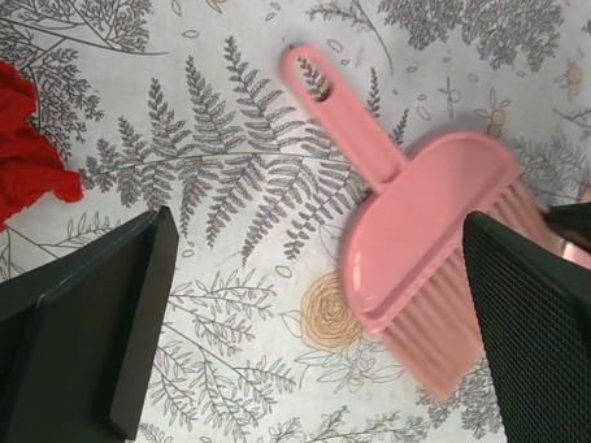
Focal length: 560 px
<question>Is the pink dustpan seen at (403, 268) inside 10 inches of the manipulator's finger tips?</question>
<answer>Yes.</answer>
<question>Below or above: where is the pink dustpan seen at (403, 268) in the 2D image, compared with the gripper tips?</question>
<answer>Below.</answer>
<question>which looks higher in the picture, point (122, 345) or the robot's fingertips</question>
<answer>The robot's fingertips.</answer>
